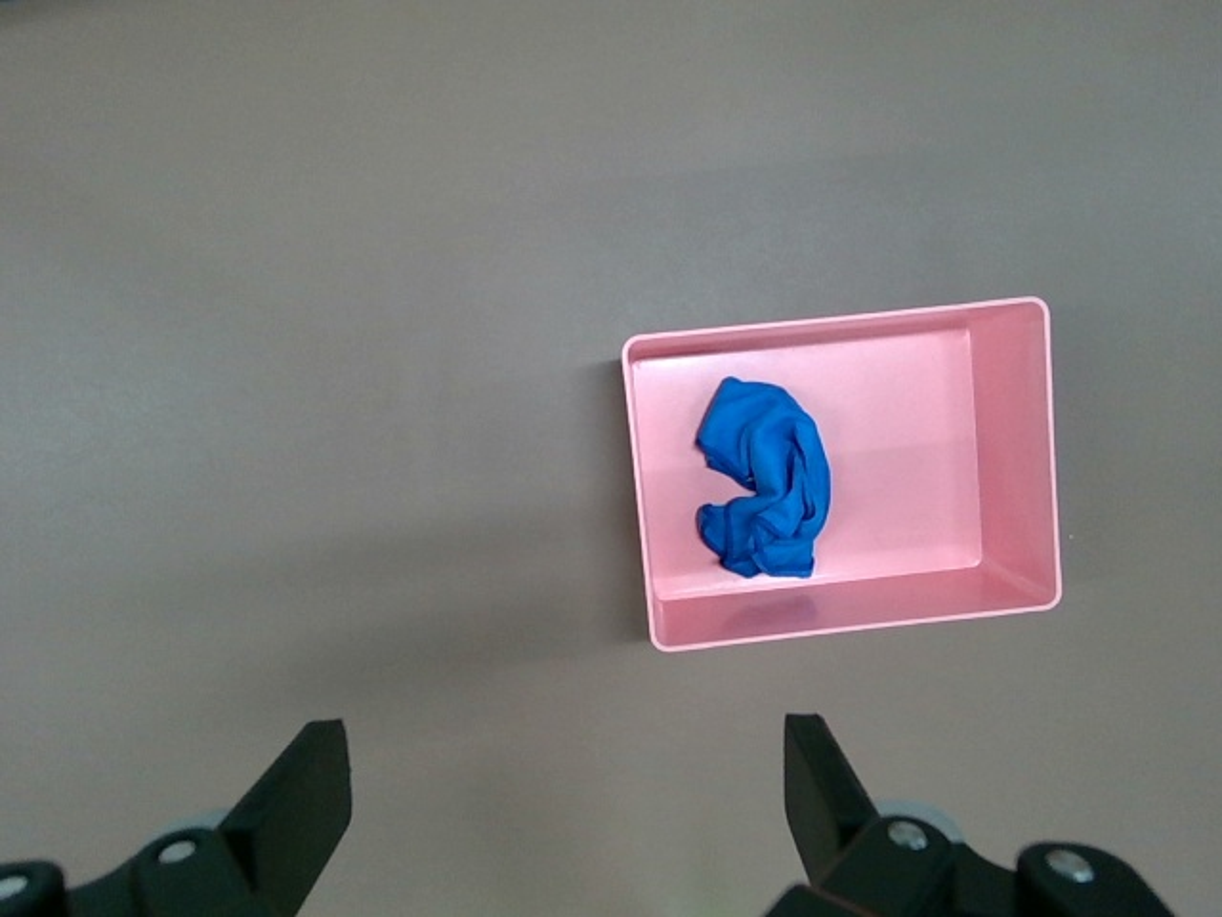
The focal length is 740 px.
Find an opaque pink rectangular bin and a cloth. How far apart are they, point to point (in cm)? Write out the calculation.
Opaque pink rectangular bin: at (927, 402), depth ≈ 64.5 cm
Cloth: at (757, 438), depth ≈ 60.7 cm
Gap across the image ≈ 16.0 cm
Depth gap = 64.5 - 60.7 = 3.8 cm
Straight-line distance = sqrt(gap across the image^2 + depth gap^2) = sqrt(16.0^2 + 3.8^2) = 16.4 cm
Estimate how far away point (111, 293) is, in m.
0.627
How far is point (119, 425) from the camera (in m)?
0.639
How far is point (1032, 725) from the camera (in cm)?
67.8
